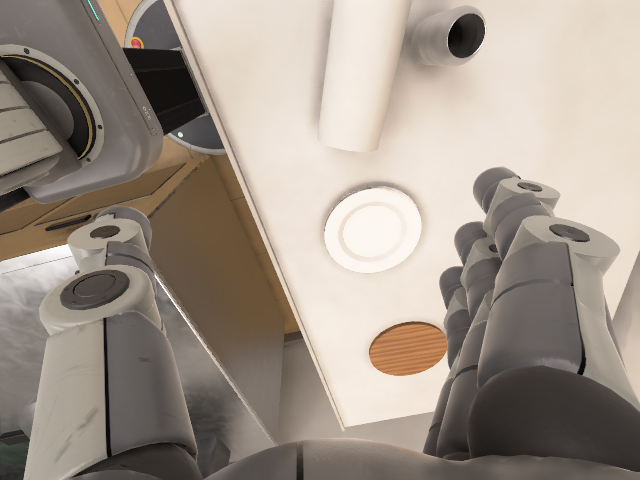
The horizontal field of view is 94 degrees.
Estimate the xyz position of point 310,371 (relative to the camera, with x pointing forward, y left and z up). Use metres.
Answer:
(2.040, 0.065, -0.901)

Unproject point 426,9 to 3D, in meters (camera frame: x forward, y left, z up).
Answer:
(0.564, -0.202, 0.436)

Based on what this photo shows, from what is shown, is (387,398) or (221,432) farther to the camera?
(221,432)

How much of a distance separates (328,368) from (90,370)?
3.759ft

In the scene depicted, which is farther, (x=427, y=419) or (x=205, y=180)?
(x=427, y=419)

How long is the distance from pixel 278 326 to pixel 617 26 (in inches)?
78.57

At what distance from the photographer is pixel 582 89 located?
650 millimetres

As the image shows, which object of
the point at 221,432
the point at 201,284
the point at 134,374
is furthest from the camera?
the point at 221,432

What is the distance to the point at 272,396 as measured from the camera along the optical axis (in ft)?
5.402

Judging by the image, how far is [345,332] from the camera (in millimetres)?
1019

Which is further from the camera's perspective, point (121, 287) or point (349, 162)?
point (349, 162)

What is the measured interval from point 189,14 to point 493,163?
0.727m

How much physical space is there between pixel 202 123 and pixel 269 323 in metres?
1.213

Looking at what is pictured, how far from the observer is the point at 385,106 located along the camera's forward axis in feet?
1.815

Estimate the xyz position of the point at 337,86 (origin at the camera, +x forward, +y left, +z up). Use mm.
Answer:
(524, -31, 270)

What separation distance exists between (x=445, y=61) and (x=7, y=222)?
187.4 cm

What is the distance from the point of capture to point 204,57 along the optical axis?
588 mm

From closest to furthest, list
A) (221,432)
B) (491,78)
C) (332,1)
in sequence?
(332,1) < (491,78) < (221,432)

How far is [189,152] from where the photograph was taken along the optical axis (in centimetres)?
157.0

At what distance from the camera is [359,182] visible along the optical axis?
2.423 feet

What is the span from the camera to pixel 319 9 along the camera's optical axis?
556mm

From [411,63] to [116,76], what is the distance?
525mm

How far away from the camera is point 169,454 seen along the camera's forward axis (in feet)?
0.199
